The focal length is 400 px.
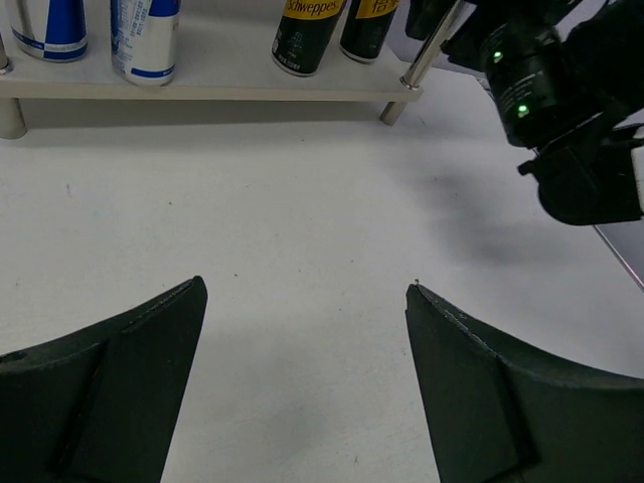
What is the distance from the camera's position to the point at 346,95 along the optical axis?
477mm

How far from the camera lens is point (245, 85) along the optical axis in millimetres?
403

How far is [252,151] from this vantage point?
44.9 centimetres

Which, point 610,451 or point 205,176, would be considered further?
point 205,176

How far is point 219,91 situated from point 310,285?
213 mm

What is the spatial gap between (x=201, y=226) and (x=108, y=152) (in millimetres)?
119

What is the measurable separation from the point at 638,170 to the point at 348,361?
10.20 inches

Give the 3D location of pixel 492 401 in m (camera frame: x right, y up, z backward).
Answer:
(0.034, -0.031, -0.077)

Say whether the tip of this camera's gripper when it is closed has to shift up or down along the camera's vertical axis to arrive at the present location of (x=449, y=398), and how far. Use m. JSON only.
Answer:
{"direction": "down", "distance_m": 0.023}

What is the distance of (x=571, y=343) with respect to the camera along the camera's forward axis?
463 mm

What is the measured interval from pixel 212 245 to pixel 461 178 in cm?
38.7

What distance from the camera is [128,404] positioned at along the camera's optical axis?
0.298 ft

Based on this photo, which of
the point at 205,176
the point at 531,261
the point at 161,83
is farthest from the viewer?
the point at 531,261

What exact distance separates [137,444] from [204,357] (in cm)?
21.5

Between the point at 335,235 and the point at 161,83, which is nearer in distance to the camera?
the point at 161,83

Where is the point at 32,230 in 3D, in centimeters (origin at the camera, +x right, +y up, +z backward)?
(-22.9, 1.0, -30.9)

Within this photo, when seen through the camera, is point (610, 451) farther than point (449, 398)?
No

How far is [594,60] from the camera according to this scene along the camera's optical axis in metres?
0.265

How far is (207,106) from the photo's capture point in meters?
0.465

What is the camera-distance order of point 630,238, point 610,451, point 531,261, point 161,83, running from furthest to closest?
1. point 630,238
2. point 531,261
3. point 161,83
4. point 610,451

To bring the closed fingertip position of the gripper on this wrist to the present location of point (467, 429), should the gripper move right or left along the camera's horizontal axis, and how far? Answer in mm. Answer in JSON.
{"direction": "right", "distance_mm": 40}

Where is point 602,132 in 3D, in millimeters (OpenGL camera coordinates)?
(200, 79, -277)

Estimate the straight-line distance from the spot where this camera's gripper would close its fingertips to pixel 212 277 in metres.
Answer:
0.213

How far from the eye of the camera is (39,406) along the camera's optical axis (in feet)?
0.204

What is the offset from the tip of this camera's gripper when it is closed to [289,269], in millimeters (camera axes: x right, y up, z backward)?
(-24, -6, -228)

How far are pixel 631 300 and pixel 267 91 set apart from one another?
580 mm

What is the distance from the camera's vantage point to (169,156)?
15.81 inches
